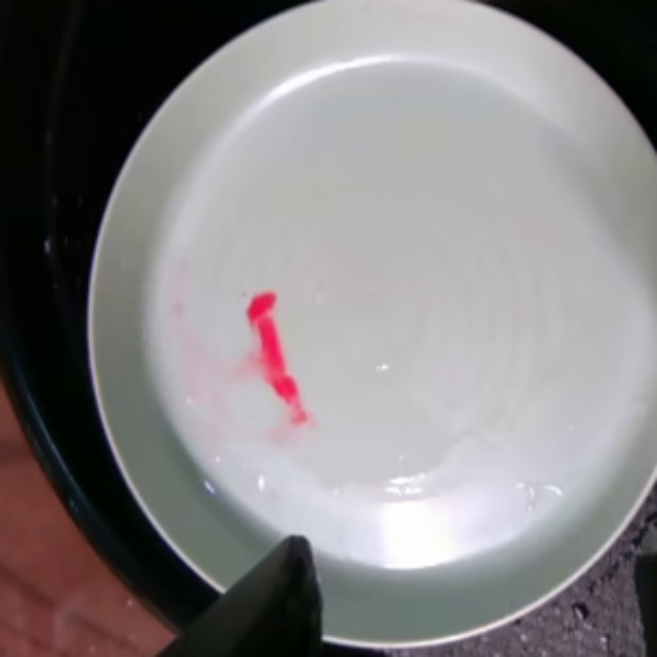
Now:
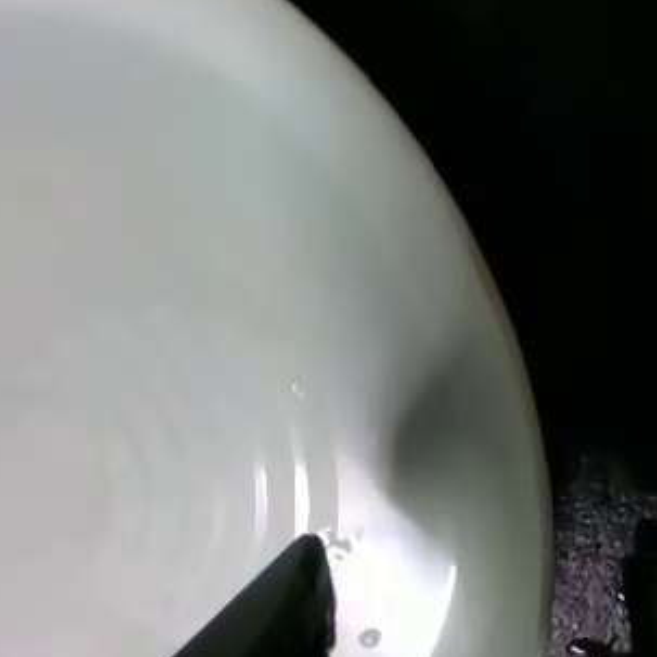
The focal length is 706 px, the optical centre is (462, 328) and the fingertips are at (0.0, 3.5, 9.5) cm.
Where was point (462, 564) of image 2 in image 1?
[639, 376]
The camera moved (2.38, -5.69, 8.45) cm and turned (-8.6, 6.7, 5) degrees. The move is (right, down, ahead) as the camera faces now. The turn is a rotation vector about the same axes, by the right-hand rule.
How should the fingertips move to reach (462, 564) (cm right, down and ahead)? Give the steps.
In image 1: (639, 376)
Lens distortion: small
Without the rotation = (639, 376) rotated by (8.6, -6.7, -5) degrees = (552, 258)
Shift in y = 258 - 564 = -306 px
Pixels from centre = 258 - 328 = -70 px
Depth = (focal length * move down - pixels from centre * move ahead) / shift = (706 * (-5.69) - (-70) * 8.45) / (-306) = (-4017.14 - (-591.5)) / (-306) = -3425.64 / (-306) = 11.2 cm
Right of the camera = (x - centre x) * depth / focal length = (462 - 462) * 11.2 / 706 = 0.0 cm
Down from the camera = (y - centre y) * depth / focal length = (564 - 328) * 11.2 / 706 = 3.7 cm
Offset = (right, down, depth) - fingertips = (0.0, 3.7, 11.2) - (0.0, 3.5, 9.5) = (0.0, 0.2, 1.7) cm
Would the fingertips close on that exact spot? maybe
